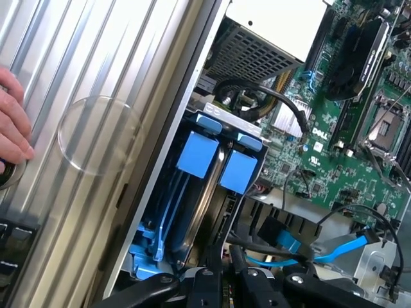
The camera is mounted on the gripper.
<question>Say the depth of the disk near (198, 156). Measure in centimetres. No need to be exact. Tell me briefly.</question>
<answer>I'd estimate 17 cm.</answer>
<question>Say the depth of the surface at (142, 28). Measure in centimetres. No need to be exact. Tell me briefly.</question>
<answer>I'd estimate 31 cm.</answer>
<question>Say the depth of the surface at (65, 159). Measure in centimetres. No need to be exact. Tell me briefly.</question>
<answer>I'd estimate 29 cm.</answer>
<question>Say the depth of the surface at (65, 67). Measure in centimetres. No need to be exact. Tell me briefly.</question>
<answer>I'd estimate 29 cm.</answer>
<question>Say the depth of the surface at (13, 167). Measure in centimetres. No need to be exact. Tell me briefly.</question>
<answer>I'd estimate 26 cm.</answer>
